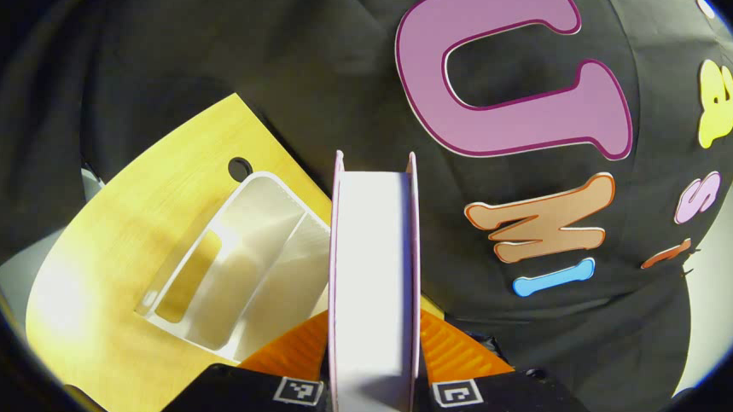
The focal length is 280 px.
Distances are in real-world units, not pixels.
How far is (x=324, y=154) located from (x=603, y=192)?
20.96 inches

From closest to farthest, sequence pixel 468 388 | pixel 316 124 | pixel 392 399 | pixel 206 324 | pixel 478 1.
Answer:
pixel 468 388 < pixel 392 399 < pixel 478 1 < pixel 206 324 < pixel 316 124

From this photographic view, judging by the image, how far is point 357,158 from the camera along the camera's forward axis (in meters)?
0.49

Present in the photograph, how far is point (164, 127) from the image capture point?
1.527 feet

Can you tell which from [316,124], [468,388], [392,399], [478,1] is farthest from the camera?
[316,124]

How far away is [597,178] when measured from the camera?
1.080 ft

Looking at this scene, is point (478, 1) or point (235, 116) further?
point (235, 116)

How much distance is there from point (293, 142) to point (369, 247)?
0.46m

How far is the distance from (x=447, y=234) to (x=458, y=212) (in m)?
0.08

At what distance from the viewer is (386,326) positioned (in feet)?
0.34

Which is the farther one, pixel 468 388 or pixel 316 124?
pixel 316 124

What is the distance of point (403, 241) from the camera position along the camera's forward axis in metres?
0.12

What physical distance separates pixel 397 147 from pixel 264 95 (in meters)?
0.26

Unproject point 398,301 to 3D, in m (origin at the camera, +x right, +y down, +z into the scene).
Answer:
(0.013, 0.046, 0.108)

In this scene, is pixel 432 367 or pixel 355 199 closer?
pixel 432 367

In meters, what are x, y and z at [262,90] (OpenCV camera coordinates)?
(-0.187, -0.229, 0.420)

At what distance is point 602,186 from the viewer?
33.6 centimetres

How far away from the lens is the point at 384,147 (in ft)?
1.49

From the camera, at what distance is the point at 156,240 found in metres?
0.33

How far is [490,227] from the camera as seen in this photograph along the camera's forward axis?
50.4 cm

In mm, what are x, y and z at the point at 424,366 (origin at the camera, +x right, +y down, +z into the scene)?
(22, 71, 88)

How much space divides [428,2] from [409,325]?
364 mm

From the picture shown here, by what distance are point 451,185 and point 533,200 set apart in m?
0.15
